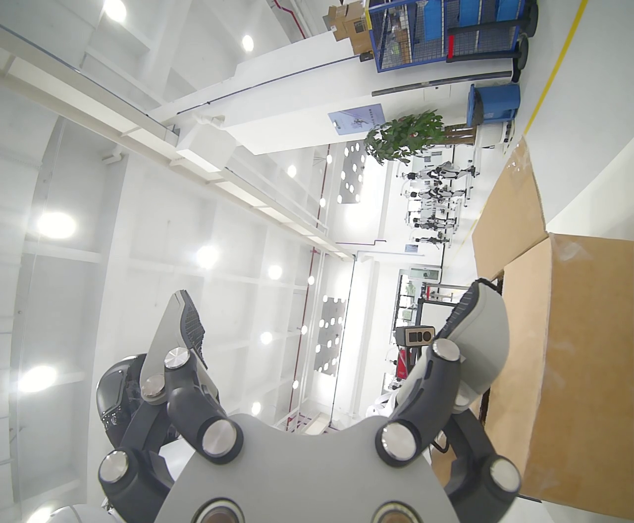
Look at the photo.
Depth comparison of the surface at x=403, y=118 and the surface at x=500, y=123: the farther is the surface at x=403, y=118.
Seen from the camera, the surface at x=372, y=122 lies at a depth of 3.70 metres.
The range from the camera to the surface at x=557, y=321 is 0.20 metres.
Between the surface at x=372, y=122 and the surface at x=317, y=277, the distance is 5.56 metres.
For the surface at x=554, y=448 versus the surface at x=504, y=79, closer to the camera is the surface at x=554, y=448.
The distance between the camera and the surface at x=317, y=277 comes out to 8.52 metres.
Measured point to point, the surface at x=500, y=123 and the surface at x=504, y=79 are 0.50 metres apart.
